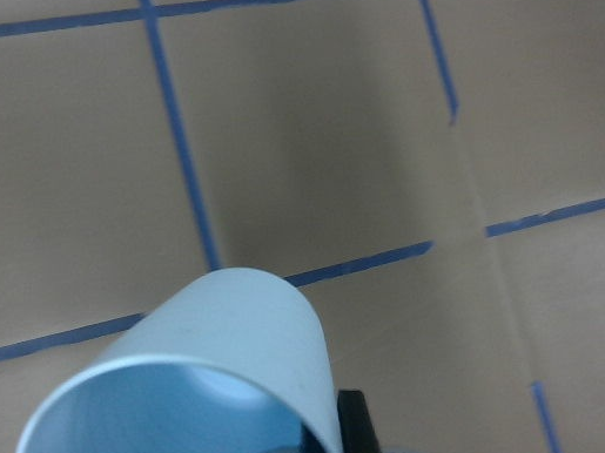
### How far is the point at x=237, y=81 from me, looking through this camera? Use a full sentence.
Looking through the camera, the point at x=237, y=81 is about 43.6 centimeters away.

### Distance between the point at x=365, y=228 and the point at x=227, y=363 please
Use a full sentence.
Measured point to point, the point at x=365, y=228 and the point at x=227, y=363 are 32.8 centimeters apart.

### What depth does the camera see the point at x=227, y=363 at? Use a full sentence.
The point at x=227, y=363 lies at roughly 12.6 centimeters from the camera.

